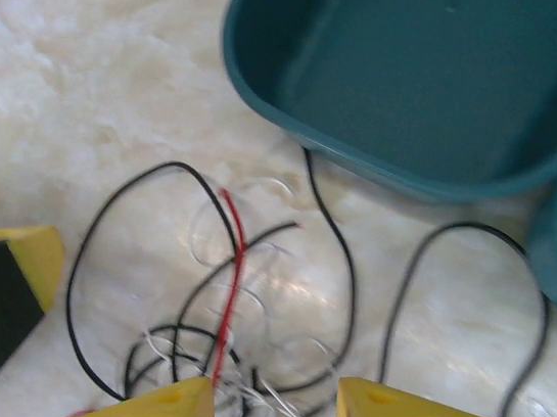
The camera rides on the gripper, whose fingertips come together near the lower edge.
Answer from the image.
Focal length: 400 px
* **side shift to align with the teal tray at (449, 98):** 98 mm to the right
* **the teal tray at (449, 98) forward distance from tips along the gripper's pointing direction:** 165 mm
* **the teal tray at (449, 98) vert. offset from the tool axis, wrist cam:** 50 mm up
